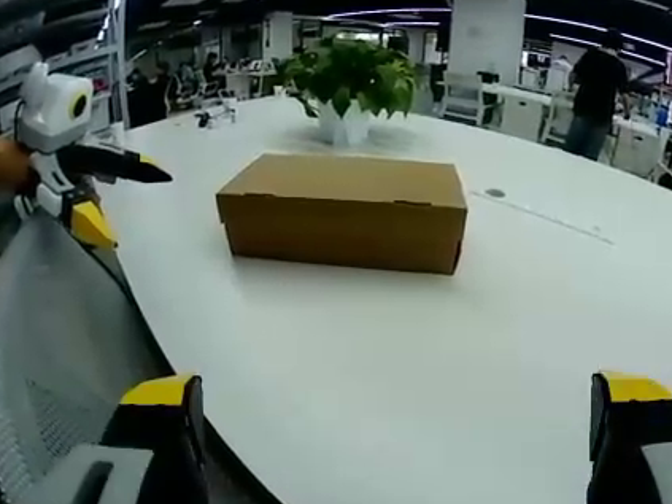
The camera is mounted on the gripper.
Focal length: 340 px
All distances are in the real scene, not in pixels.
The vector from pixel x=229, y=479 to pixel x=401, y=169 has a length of 41.2 cm.
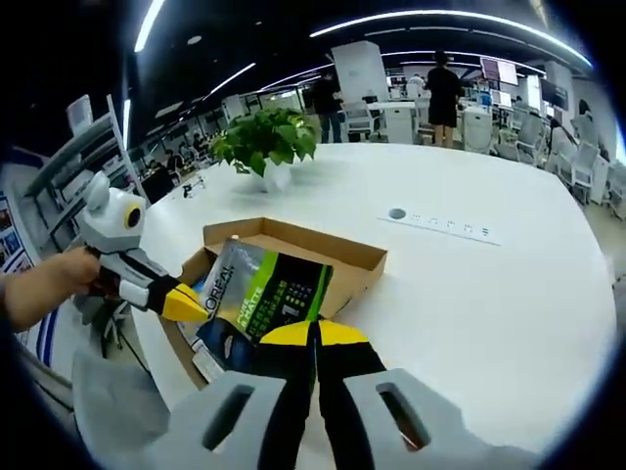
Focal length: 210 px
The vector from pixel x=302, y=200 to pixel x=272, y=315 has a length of 48.8 cm.
